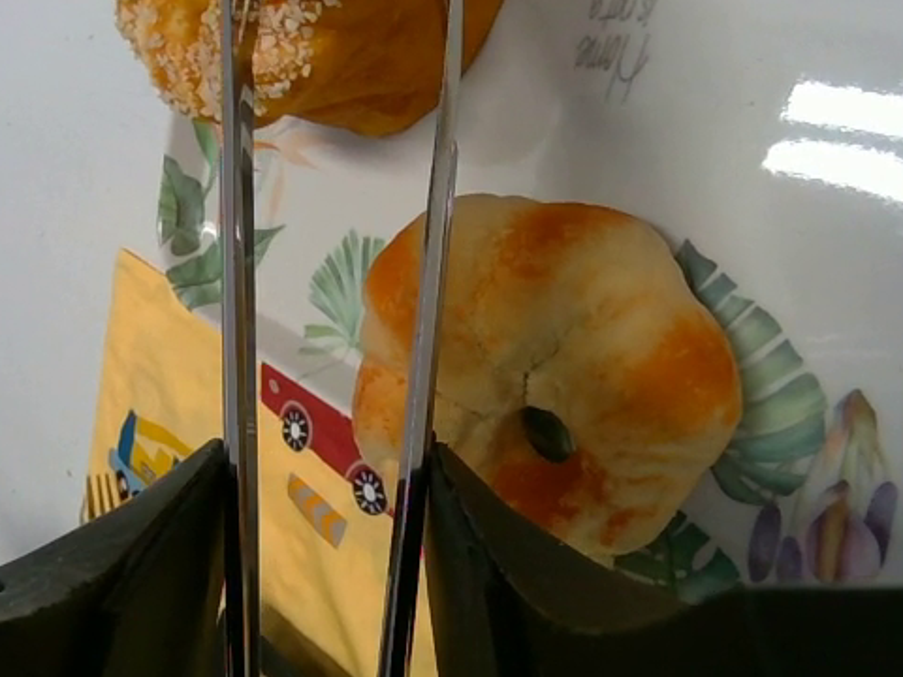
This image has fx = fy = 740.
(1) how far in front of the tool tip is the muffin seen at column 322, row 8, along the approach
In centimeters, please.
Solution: 11.9 cm.
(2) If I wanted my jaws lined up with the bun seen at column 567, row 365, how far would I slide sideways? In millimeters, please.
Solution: Right by 58 mm.
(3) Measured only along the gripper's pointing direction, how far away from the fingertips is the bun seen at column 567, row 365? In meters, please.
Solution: 0.037 m.
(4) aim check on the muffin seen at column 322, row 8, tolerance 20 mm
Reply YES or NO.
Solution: NO.
